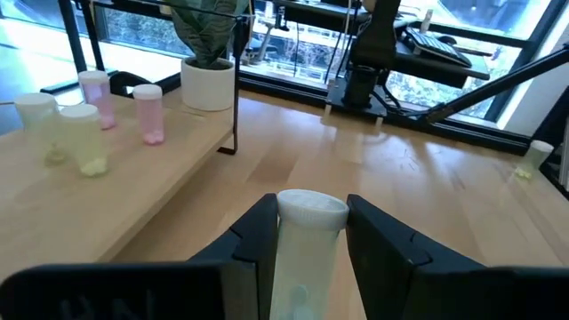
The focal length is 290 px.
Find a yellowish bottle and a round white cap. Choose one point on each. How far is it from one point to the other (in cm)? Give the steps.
Yellowish bottle: pixel (80, 116), depth ≈ 22.8 cm
Round white cap: pixel (308, 208), depth ≈ 9.1 cm
Difference in the image plane ≈ 18.0 cm
Depth difference = 22.8 − 9.1 = 13.7 cm
Distance = √(difference in the image plane² + depth difference²) = √(18.0² + 13.7²) = 22.6 cm
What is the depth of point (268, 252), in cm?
8.0
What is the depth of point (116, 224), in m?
0.221
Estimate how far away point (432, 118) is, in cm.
57.6
